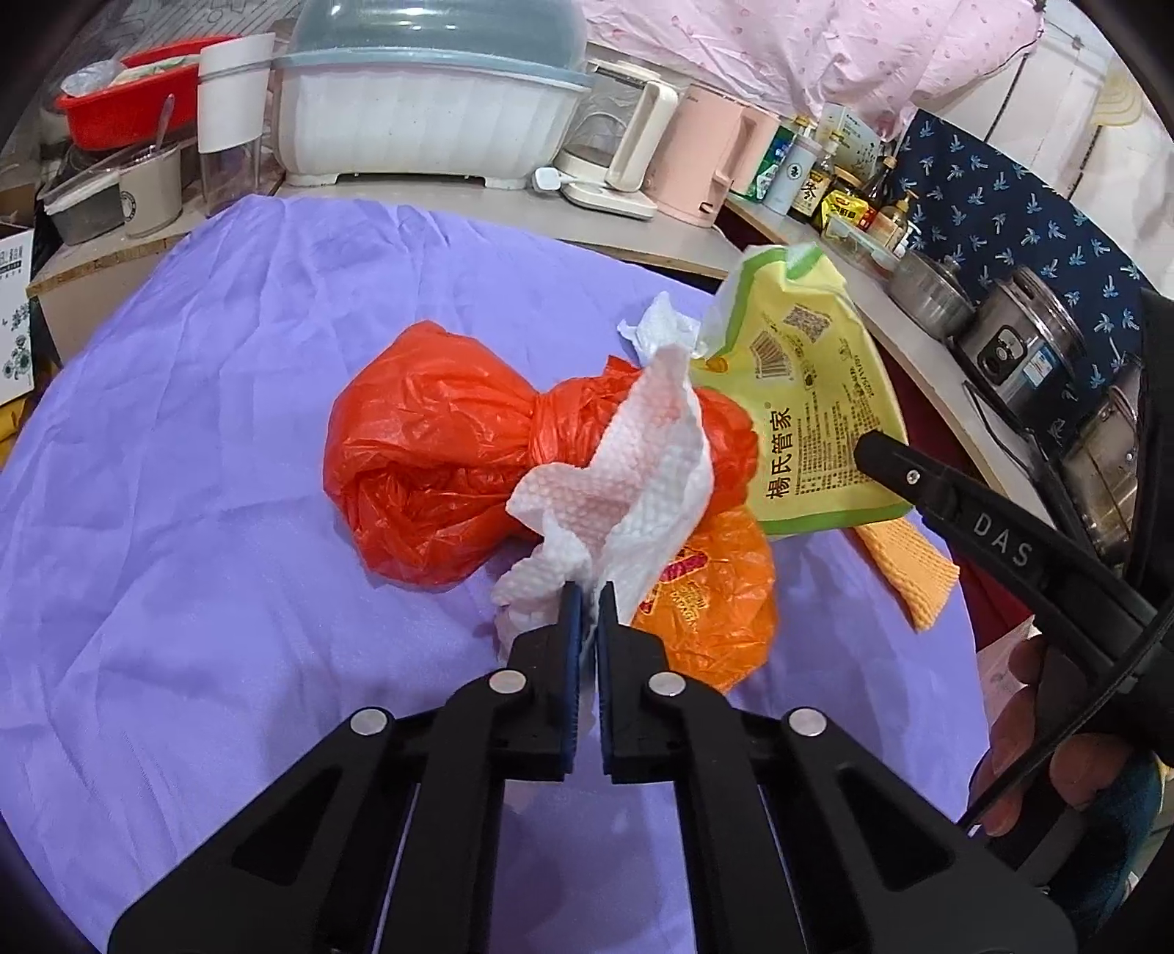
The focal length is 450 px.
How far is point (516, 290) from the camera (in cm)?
28.5
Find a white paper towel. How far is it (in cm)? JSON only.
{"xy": [613, 518], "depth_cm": 12.5}
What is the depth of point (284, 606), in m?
0.13
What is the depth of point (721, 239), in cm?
66.0
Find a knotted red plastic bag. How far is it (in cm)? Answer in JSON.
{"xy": [438, 428], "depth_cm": 13.1}
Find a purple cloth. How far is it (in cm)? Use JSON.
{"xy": [234, 588], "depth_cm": 12.2}
